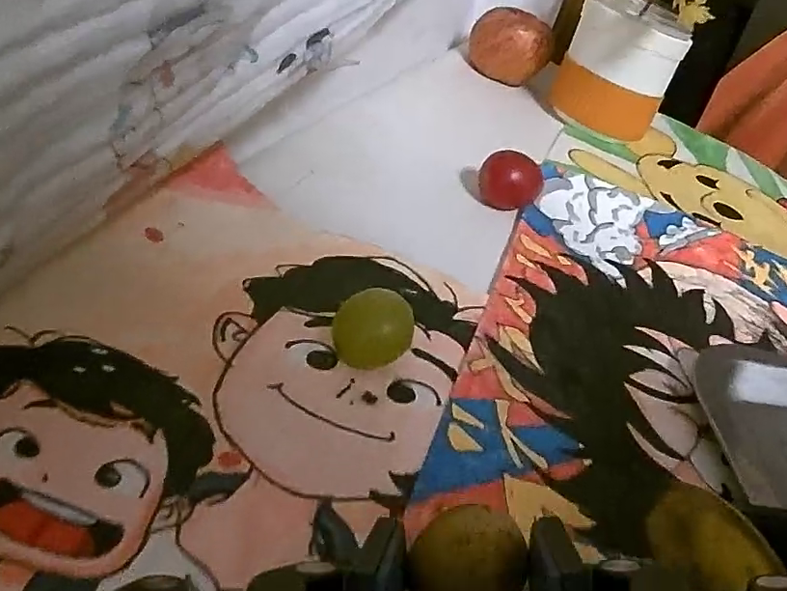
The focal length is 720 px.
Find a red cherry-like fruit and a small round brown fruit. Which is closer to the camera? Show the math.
Red cherry-like fruit: pixel (509, 181), depth ≈ 34.5 cm
Small round brown fruit: pixel (467, 560), depth ≈ 13.4 cm
Depths: 13.4 < 34.5
Closer to the camera: small round brown fruit
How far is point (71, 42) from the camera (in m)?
0.13
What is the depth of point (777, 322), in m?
0.35
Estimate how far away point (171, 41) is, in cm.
17.2
